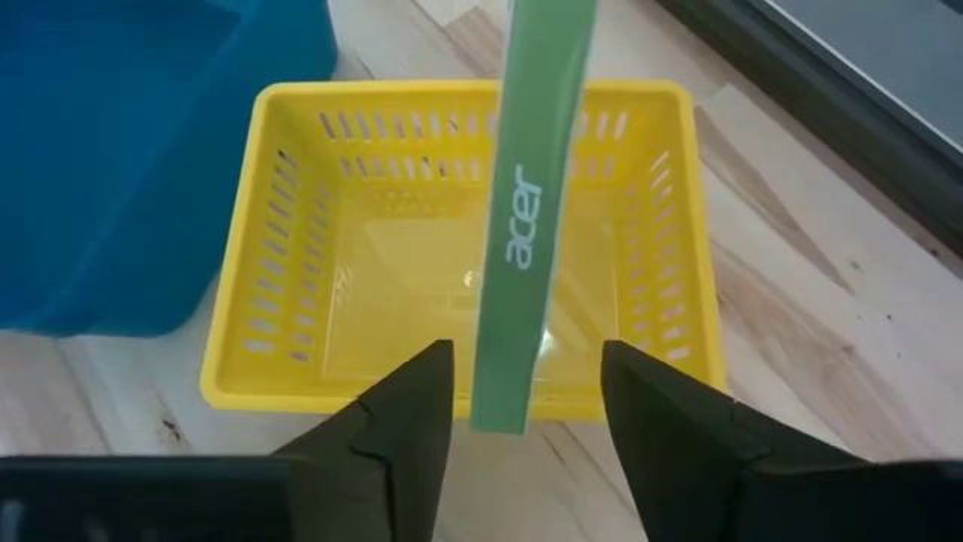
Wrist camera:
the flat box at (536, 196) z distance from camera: 0.095 m
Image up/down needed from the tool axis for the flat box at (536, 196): up
